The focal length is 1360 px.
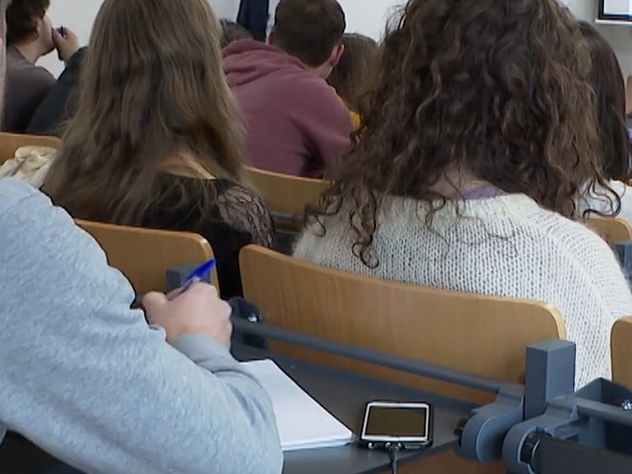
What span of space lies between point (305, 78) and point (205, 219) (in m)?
1.46

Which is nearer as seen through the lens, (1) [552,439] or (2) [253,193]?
(1) [552,439]

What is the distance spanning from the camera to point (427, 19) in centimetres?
201

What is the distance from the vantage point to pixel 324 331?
6.21 feet

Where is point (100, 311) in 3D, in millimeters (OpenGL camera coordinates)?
(-181, -64, -1200)

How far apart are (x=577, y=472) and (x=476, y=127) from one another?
2.12ft

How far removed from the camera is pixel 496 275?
5.99ft

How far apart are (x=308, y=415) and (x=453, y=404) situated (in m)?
0.18

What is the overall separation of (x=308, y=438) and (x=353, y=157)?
63cm

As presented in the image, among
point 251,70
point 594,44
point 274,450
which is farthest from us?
point 251,70

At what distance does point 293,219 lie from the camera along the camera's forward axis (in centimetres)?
299

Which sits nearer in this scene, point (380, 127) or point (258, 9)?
point (380, 127)

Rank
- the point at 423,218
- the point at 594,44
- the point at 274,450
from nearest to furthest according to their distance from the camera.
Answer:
the point at 274,450 → the point at 423,218 → the point at 594,44

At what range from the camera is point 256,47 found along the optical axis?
4184mm

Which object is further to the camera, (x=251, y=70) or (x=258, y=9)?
(x=258, y=9)

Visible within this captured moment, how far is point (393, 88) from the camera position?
2.04 meters

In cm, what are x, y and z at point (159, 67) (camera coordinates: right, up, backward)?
(-31, 34, -280)

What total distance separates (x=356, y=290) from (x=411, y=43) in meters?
0.43

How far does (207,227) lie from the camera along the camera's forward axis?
2.59 meters

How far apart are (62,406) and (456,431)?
0.49 metres

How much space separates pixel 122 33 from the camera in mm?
2851

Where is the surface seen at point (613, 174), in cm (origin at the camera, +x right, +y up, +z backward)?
(72, 15, -323)

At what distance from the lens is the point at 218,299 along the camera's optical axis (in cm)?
158
